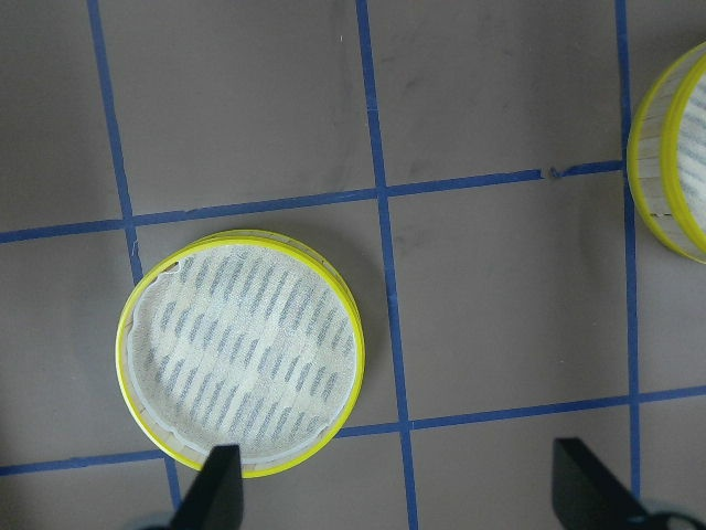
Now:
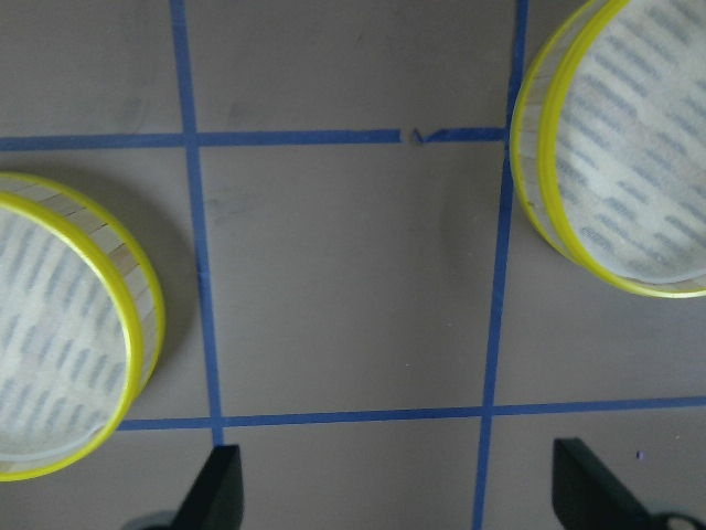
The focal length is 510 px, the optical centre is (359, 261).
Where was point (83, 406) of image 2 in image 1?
[305, 414]
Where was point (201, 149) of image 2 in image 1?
[389, 199]
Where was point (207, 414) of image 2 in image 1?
[397, 419]
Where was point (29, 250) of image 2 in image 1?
[269, 285]
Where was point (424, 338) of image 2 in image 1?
[573, 337]
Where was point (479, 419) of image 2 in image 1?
[627, 406]
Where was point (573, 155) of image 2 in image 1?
[683, 173]
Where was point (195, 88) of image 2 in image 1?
[385, 154]
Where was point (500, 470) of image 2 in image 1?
[651, 456]
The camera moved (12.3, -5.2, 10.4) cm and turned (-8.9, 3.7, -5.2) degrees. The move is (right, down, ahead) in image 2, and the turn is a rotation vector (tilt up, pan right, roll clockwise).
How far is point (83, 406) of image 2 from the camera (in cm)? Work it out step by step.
Match in image 1: (305, 414)
Lens distortion: small
With the camera's turn undone = (305, 414) rotated by (8.9, -3.7, 5.2) degrees = (264, 325)
Parallax in x = 264 - 83 = 181 px
Pixels from centre = 264 - 359 = -95 px
Depth = (focal length * move right - pixels from centre * move ahead) / parallax = (510 * 12.3 - (-95) * 10.4) / 181 = (6273 - (-988)) / 181 = 7261 / 181 = 40.1 cm
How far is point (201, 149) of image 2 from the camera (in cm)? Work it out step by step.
Match in image 1: (389, 199)
Lens distortion: small
With the camera's turn undone = (389, 199) rotated by (8.9, -3.7, 5.2) degrees = (366, 118)
Parallax in x = 366 - 201 = 165 px
Pixels from centre = 366 - 359 = 7 px
Depth = (focal length * move right - pixels from centre * move ahead) / parallax = (510 * 12.3 - 7 * 10.4) / 165 = (6273 - 72.8) / 165 = 6200.2 / 165 = 37.6 cm
